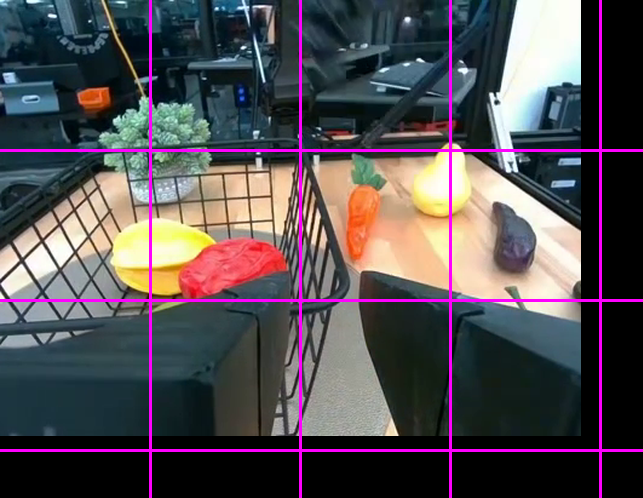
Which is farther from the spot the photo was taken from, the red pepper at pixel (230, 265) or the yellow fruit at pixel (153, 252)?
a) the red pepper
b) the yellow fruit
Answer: b
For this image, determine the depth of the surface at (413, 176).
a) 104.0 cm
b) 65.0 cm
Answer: b
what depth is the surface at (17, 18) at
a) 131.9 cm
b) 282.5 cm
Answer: b
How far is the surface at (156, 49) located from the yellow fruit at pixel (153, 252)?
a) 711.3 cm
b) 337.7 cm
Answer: b
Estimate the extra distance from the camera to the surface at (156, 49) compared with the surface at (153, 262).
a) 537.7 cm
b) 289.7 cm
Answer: b
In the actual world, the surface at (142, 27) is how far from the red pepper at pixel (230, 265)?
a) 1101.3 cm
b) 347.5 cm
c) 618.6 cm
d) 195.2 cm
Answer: b
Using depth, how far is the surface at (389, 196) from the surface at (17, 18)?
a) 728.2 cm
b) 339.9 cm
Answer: b
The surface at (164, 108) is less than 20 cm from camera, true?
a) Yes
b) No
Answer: b
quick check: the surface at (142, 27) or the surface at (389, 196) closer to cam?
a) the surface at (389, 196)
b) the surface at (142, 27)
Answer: a
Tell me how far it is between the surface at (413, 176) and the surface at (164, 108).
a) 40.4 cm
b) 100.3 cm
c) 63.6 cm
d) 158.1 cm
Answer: a
